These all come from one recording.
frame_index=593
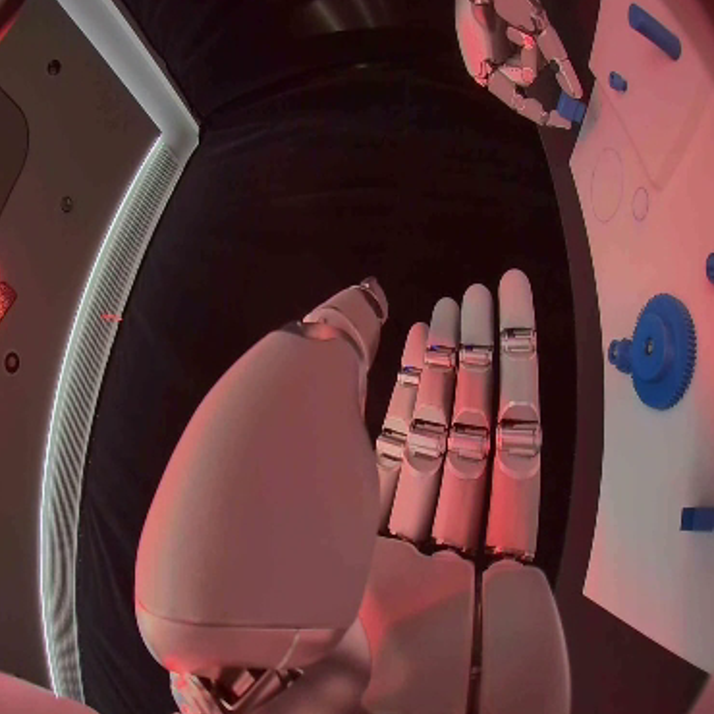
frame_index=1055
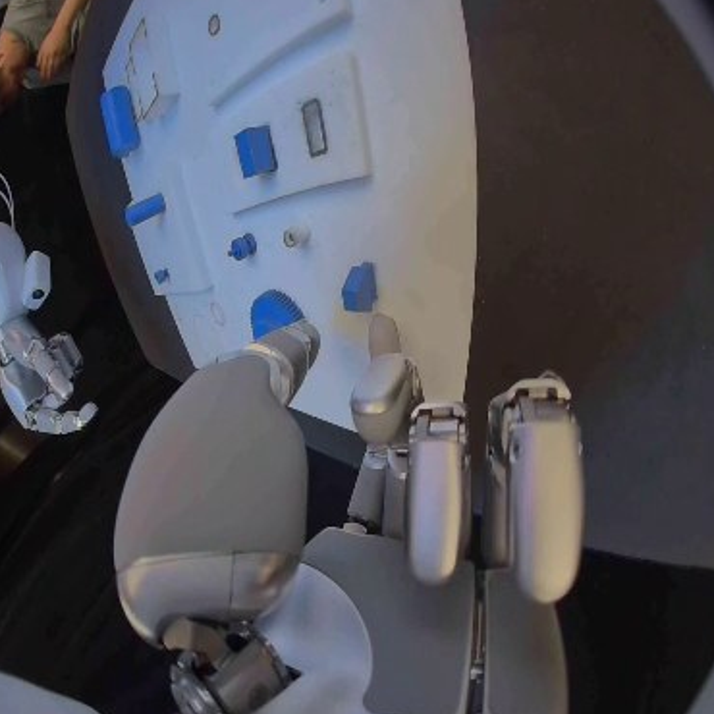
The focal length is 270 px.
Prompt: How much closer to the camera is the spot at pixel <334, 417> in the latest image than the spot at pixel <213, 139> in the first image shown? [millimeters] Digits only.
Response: 842

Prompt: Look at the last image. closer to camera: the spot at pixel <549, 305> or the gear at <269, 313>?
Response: spot at pixel <549, 305>

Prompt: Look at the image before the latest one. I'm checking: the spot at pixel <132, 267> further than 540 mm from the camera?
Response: Yes

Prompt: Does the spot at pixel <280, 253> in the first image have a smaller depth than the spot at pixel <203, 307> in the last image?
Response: No

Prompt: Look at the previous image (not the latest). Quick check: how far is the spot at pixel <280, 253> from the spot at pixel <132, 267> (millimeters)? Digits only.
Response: 889

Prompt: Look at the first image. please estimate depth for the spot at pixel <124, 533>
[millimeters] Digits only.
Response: 606

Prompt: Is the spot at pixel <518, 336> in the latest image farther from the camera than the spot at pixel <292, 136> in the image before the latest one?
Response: No

